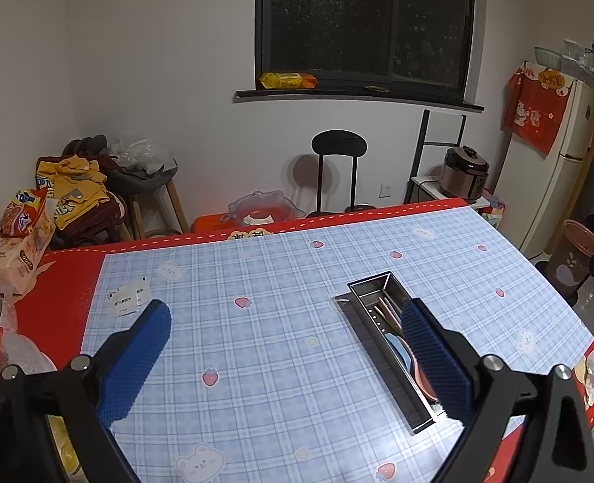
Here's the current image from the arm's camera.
**Question:** Measure the table at pixel [239, 344] to point [486, 149], straight line. Tell me briefly.
**Answer:** That's roughly 2138 millimetres.

**Question:** is point [486, 149] further away than 4000 millimetres from cam
**Answer:** nope

**Question:** Quick one: point [465, 364] nearer the lens than the table at pixel [239, 344]?
**Answer:** yep

**Question:** Estimate the real-world distance between point [465, 364] and point [286, 361]. Tell me briefly.
**Answer:** Around 393 millimetres, point to point.

**Question:** From where this photo was taken, how far away is point [243, 33]? Tell me briefly.
**Answer:** 969 millimetres from the camera.

**Question:** the camera and point [286, 361] more than 300 millimetres apart?
**Answer:** yep

**Question:** Please report the distance between the lens and point [361, 416]. Tell me briefly.
**Answer:** Estimated at 355 millimetres.

**Question:** Let me know whether point [334, 184] is farther from the camera than 4000 millimetres.
**Answer:** nope

